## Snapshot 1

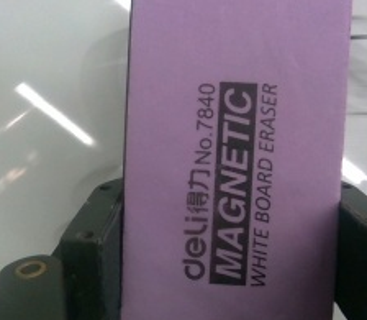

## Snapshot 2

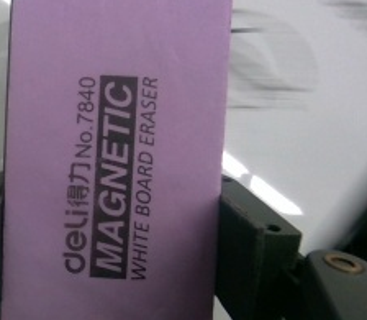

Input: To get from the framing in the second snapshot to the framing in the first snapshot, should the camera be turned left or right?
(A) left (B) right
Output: (A)
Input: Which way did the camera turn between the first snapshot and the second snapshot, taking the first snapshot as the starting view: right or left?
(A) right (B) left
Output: (A)
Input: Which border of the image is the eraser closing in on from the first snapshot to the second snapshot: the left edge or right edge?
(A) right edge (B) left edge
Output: (B)
